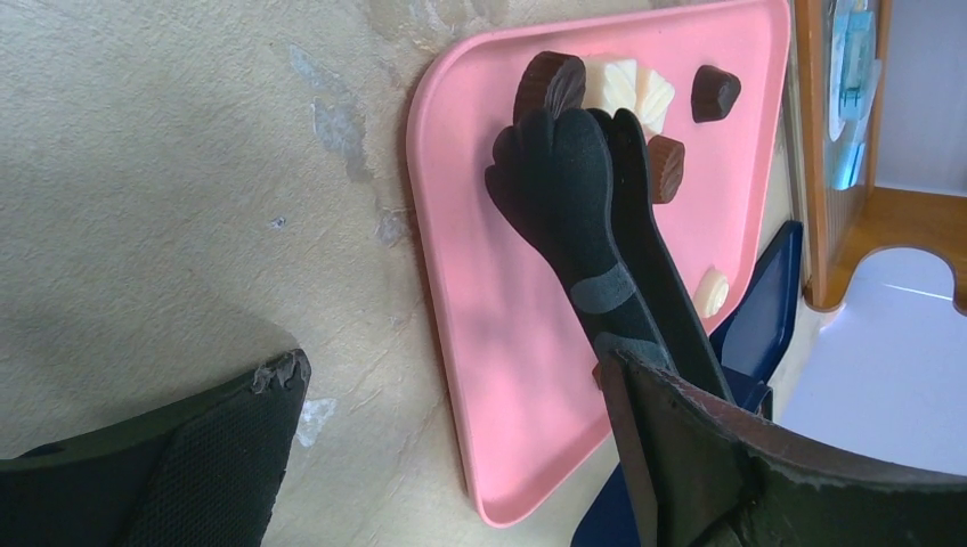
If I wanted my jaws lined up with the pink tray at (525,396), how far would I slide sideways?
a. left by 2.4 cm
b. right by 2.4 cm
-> b
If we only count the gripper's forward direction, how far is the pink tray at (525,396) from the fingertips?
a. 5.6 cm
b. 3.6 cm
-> b
